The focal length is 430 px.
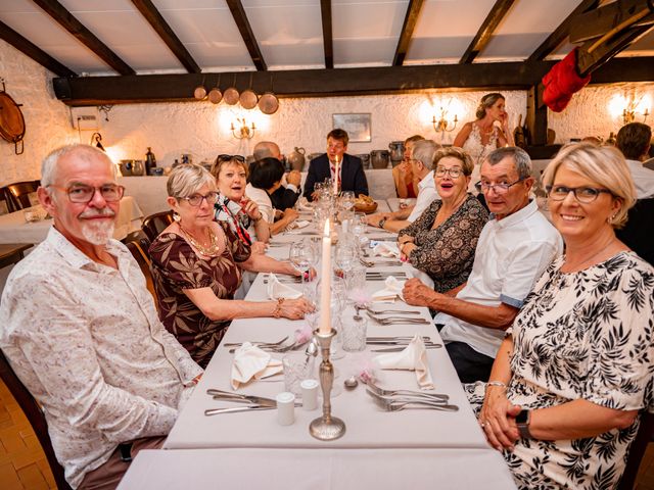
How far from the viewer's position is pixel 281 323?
1734 mm

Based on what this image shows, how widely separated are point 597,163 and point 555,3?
20.1 ft

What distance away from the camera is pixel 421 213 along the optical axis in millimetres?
3289

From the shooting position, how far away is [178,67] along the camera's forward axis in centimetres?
793

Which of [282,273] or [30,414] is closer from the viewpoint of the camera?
[30,414]

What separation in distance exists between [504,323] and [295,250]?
1.00m

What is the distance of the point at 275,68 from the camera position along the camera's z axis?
312 inches

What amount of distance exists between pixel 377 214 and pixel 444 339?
2087mm

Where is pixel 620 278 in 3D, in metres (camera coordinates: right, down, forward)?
(0.82, 0.09, 1.18)

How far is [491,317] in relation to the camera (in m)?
1.86

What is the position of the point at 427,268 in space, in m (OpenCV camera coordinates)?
(0.59, 0.14, 2.50)

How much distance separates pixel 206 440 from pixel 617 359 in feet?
3.58

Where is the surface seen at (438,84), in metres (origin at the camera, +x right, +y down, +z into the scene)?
(1.97, -2.84, 7.51)

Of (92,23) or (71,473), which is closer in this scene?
(71,473)

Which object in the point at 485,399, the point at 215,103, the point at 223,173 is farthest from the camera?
the point at 215,103

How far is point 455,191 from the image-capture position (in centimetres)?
264

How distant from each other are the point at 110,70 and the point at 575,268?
8.83 meters

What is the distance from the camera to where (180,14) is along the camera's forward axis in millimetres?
6180

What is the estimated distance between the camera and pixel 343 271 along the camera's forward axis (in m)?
1.99

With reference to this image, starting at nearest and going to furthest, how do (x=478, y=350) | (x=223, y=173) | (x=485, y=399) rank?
1. (x=485, y=399)
2. (x=478, y=350)
3. (x=223, y=173)

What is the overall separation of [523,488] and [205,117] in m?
8.38

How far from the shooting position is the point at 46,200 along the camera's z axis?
139 centimetres

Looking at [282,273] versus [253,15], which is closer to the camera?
[282,273]
